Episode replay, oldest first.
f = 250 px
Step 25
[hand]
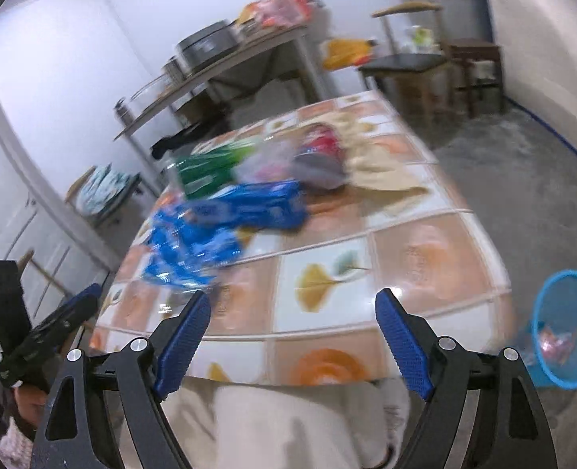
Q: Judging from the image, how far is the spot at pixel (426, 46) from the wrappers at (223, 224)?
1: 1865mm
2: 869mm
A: 1: 1865mm
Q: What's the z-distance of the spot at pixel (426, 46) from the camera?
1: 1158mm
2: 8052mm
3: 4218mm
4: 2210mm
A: 1: 1158mm
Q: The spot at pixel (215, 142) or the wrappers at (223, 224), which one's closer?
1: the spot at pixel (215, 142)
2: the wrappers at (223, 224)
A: 2: the wrappers at (223, 224)
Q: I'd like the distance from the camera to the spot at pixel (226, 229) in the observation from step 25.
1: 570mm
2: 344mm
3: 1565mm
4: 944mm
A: 2: 344mm
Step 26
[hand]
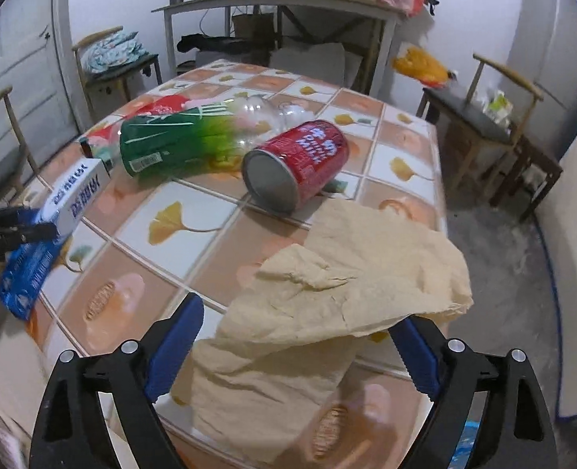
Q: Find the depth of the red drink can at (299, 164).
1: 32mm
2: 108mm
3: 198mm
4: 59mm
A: 3: 198mm
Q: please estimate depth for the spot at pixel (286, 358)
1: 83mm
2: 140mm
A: 2: 140mm
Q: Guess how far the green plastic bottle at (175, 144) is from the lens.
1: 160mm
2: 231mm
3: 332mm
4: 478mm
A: 2: 231mm
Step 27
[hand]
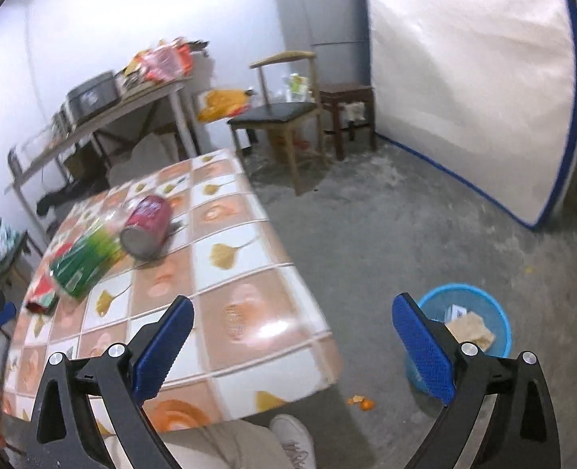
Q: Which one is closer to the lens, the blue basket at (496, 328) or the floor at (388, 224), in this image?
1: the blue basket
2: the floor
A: 1: the blue basket
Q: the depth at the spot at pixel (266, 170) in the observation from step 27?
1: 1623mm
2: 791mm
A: 1: 1623mm
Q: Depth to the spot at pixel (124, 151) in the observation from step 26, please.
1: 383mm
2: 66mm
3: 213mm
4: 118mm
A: 3: 213mm
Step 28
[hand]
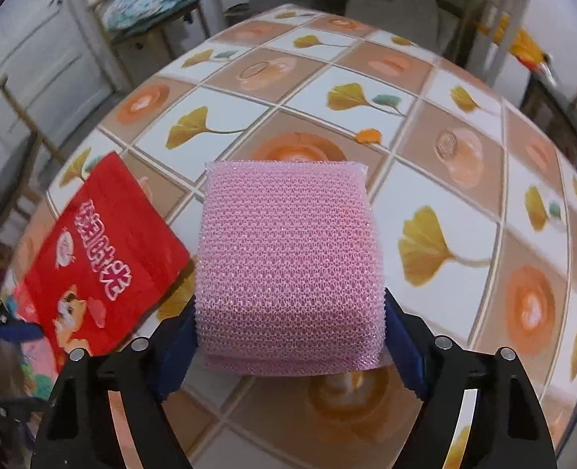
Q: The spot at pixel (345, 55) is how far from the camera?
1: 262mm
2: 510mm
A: 1: 262mm
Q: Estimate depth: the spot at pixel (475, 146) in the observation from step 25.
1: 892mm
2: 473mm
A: 1: 892mm
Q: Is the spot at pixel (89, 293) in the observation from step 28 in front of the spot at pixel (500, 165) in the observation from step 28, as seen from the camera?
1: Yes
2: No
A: 1: Yes
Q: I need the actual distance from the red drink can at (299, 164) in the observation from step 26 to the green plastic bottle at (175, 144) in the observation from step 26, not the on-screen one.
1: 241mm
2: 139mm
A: 2: 139mm
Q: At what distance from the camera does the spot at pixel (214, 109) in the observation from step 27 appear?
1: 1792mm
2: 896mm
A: 1: 1792mm
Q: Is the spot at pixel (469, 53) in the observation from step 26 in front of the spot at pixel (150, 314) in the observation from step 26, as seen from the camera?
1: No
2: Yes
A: 1: No
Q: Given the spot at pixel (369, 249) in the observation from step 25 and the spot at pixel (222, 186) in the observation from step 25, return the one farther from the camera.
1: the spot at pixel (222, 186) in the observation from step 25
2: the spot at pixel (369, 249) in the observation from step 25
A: 1: the spot at pixel (222, 186) in the observation from step 25
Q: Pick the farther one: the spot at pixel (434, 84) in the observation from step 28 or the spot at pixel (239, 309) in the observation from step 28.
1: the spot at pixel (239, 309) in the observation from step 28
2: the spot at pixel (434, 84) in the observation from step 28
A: 2: the spot at pixel (434, 84) in the observation from step 28
